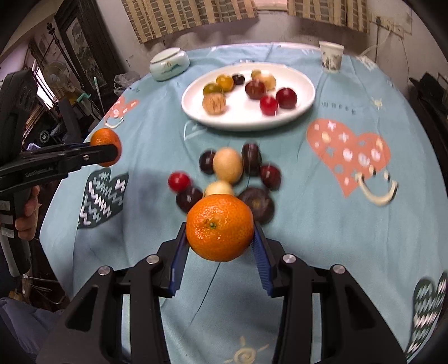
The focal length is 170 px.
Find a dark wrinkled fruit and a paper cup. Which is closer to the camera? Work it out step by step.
Dark wrinkled fruit: at (255, 197), depth ~ 18.4 cm
Paper cup: at (329, 65), depth ~ 30.5 cm
Comparison: 18.4 < 30.5
Closer to the camera: dark wrinkled fruit
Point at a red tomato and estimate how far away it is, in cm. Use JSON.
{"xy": [268, 104], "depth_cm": 24.1}
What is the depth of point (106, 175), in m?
0.290
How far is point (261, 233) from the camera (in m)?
0.101
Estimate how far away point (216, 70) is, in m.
0.351
